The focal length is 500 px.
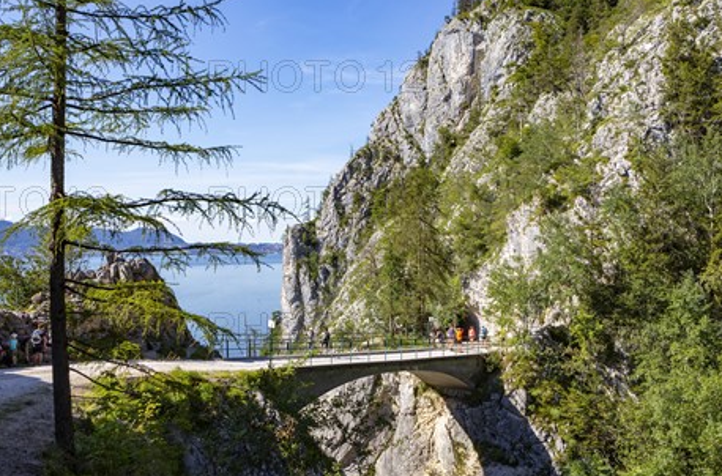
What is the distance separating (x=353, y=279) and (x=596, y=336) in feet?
129

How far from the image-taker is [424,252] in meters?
35.9

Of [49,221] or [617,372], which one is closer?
[49,221]

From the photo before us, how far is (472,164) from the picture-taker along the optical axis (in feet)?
205

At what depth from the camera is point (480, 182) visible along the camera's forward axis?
56.5 meters

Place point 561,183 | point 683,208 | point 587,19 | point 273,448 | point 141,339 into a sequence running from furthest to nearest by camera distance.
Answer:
point 587,19 → point 561,183 → point 683,208 → point 141,339 → point 273,448

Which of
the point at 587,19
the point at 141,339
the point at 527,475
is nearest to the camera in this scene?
the point at 141,339

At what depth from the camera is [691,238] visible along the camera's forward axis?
30976 mm

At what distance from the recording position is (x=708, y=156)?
3179 centimetres

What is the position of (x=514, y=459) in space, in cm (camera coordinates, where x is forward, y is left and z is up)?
(2600, -797, -1147)

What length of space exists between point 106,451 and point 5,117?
5.45 m

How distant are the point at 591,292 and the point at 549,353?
4742 mm

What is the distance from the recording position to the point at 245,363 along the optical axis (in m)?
18.3

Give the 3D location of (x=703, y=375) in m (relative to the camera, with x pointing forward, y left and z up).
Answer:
(22.57, -15.41, -6.20)

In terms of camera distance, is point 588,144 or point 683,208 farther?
point 588,144

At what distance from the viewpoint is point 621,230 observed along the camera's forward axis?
31400mm

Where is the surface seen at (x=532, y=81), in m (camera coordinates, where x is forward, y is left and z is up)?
(61.84, -20.95, 19.16)

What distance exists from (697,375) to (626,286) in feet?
28.2

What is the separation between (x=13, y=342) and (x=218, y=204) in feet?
43.1

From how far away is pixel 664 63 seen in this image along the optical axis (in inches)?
1539

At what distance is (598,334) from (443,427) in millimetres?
10005

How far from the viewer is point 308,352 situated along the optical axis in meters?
21.1

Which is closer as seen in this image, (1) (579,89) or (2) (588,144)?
(2) (588,144)
